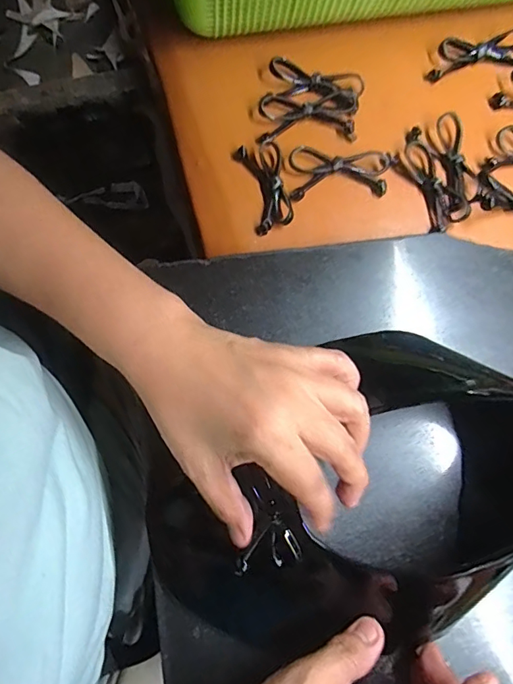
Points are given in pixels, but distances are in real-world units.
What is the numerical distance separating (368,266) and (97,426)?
0.855ft

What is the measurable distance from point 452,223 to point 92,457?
326 mm

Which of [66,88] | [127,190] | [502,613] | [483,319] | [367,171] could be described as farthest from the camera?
[127,190]

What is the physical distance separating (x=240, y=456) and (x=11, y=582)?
5.07 inches

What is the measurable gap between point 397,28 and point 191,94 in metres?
0.18

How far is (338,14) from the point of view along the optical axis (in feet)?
1.26

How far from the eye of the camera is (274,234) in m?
0.37

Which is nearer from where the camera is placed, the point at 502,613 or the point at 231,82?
the point at 502,613

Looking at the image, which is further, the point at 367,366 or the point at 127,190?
the point at 127,190

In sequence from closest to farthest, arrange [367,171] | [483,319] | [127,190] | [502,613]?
[502,613]
[483,319]
[367,171]
[127,190]

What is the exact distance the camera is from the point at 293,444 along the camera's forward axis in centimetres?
23.6

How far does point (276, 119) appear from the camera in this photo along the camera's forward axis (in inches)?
15.48

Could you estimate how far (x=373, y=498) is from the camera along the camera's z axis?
31.5 cm

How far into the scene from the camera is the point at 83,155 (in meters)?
0.92

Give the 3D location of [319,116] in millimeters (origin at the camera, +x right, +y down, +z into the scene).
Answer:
(50, -182, 391)

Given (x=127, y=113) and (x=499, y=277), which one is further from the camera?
(x=127, y=113)

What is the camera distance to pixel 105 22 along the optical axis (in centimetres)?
96.6

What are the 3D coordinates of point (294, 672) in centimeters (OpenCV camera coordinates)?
(2.0, 18.2, 25.4)

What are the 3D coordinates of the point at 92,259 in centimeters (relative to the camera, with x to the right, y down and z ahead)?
(-9.5, -4.8, 26.8)

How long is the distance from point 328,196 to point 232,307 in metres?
0.12

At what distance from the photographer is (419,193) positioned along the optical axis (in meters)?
0.39

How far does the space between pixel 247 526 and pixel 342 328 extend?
152 mm

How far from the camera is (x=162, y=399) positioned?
0.797ft
